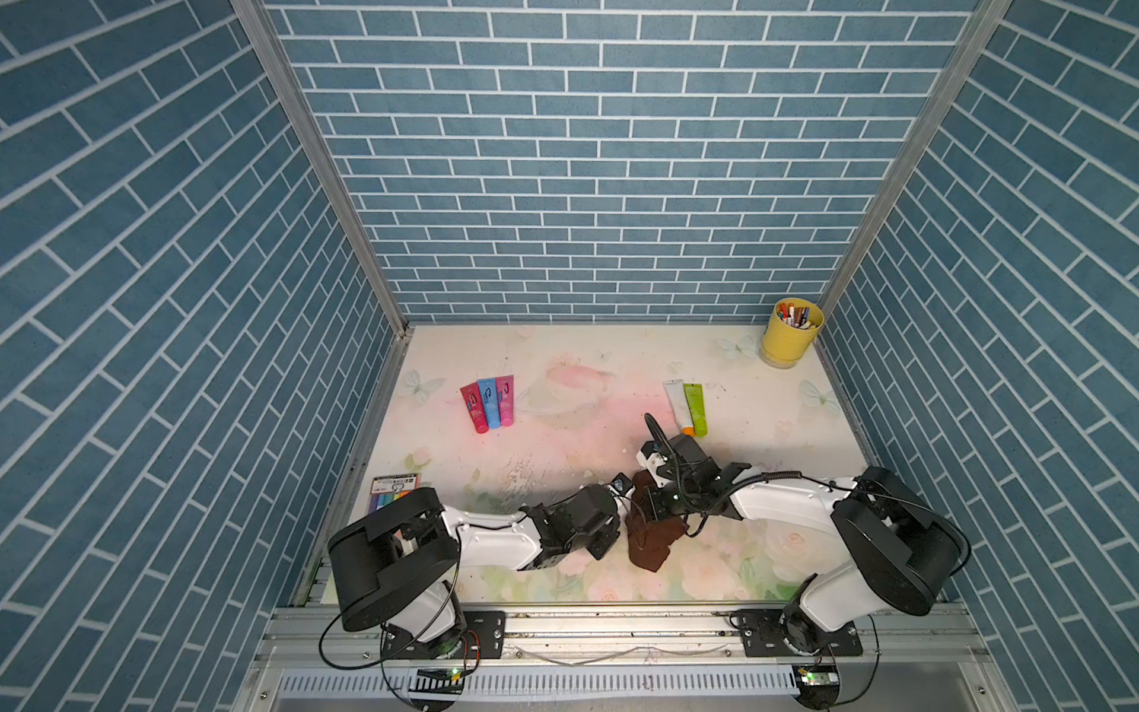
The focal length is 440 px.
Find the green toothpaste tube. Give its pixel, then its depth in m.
(695, 393), 1.078 m
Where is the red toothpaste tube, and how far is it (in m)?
(471, 395), 1.061 m
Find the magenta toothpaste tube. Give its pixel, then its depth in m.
(505, 385), 1.081 m
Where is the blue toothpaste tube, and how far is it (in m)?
(487, 386), 1.080 m
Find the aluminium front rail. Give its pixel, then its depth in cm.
(592, 639), 76.9 cm
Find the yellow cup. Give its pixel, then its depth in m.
(794, 322), 1.095 m
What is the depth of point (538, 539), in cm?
61.6
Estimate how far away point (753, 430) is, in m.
1.023
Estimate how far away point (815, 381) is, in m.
1.124
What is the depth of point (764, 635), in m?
0.749
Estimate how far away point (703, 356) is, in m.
1.177
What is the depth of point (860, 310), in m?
1.088
